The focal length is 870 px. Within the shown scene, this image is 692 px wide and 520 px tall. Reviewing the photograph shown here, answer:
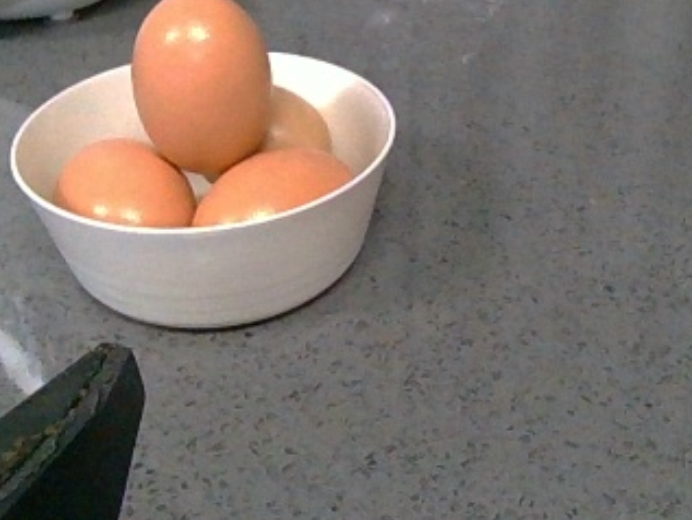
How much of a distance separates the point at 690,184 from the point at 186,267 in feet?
0.664

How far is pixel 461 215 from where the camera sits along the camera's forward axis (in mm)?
319

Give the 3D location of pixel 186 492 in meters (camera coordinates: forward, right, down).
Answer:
(0.224, -0.039, 0.057)

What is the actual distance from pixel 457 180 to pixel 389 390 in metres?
0.116

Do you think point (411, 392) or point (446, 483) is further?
point (411, 392)

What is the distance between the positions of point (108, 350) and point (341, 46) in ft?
1.226

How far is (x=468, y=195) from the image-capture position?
1.082ft

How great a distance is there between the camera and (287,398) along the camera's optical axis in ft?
0.814

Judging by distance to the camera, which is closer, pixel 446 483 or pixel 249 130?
pixel 446 483

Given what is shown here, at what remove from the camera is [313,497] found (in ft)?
0.726

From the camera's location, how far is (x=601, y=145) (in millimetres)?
359

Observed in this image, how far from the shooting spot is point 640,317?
0.884 feet

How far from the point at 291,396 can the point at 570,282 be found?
0.331 ft

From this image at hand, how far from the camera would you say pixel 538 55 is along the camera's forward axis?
1.429 feet

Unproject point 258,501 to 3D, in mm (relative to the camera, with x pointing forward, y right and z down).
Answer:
(221, -21, 59)

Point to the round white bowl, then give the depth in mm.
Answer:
[210, 276], 244 mm

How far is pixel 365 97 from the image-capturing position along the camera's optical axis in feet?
0.982

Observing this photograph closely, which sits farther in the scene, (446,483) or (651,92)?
(651,92)
